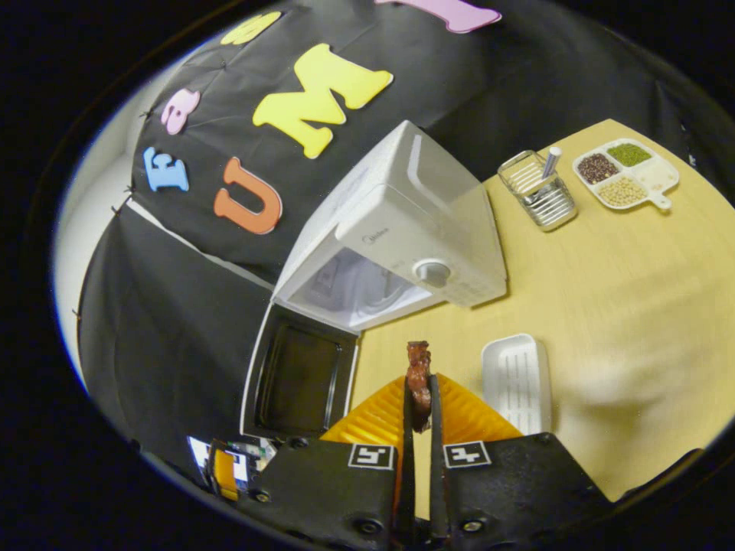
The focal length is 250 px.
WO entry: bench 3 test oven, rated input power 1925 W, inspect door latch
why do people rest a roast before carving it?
Resting lets the juices settle so less runs out when it's cut.
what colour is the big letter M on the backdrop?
Yellow
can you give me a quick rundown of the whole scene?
A gripper is holding a dark reddish-brown strip over a light wood-look table. A white microwave stands with its door open, near a ridged white dish, a metal wire basket and a divided tray of beans or grains. Behind it is a black cloth backdrop with coloured letters on it.
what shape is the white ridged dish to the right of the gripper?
It's a long rectangle with rounded corners.
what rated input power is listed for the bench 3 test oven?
1925 W
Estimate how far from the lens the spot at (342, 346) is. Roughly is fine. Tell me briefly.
The range from the camera to the spot at (342, 346) is 546 millimeters.
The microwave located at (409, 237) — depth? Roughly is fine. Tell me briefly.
Looking through the camera, the microwave located at (409, 237) is about 236 millimeters away.
